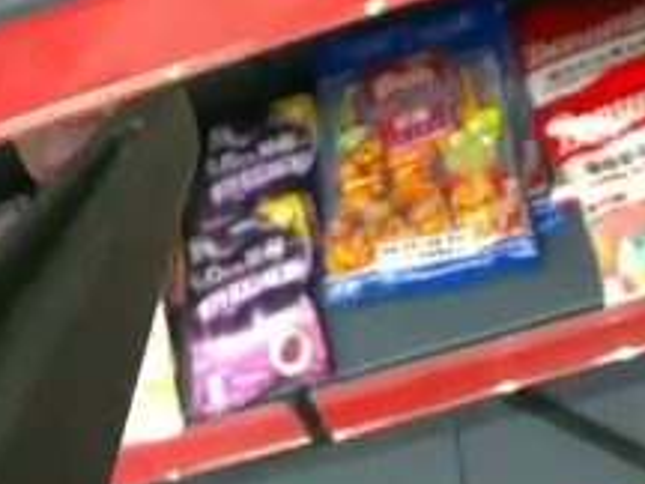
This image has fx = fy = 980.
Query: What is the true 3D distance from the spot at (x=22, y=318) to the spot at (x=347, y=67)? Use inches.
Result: Just about 28.7 inches.
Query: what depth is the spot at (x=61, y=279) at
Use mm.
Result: I'd say 101 millimetres.
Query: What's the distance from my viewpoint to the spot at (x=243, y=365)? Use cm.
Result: The depth is 76.3 centimetres.
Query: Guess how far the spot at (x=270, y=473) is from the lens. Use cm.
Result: That's 115.8 centimetres.
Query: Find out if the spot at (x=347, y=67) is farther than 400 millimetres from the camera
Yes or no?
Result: yes
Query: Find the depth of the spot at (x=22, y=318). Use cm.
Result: Depth: 9.7 centimetres.
